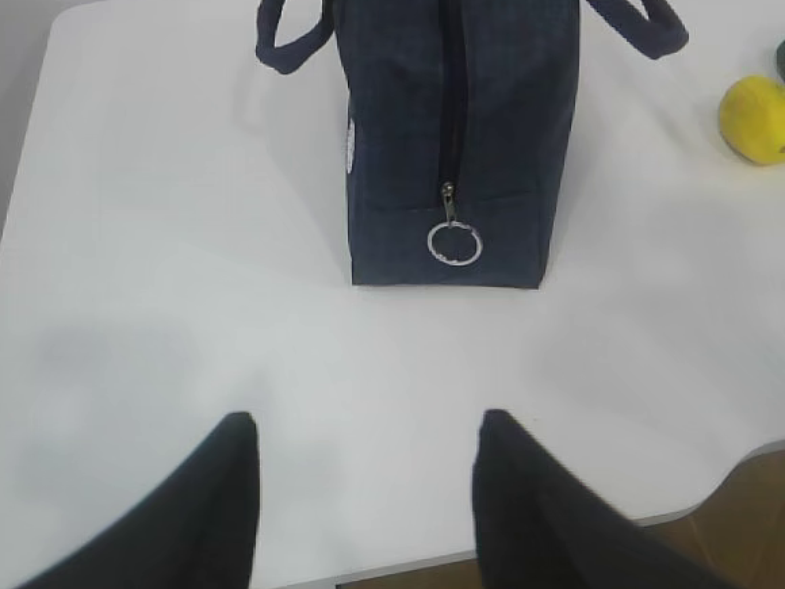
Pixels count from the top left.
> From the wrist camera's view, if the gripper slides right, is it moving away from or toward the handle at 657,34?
Toward.
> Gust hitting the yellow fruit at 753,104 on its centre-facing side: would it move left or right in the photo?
Right.
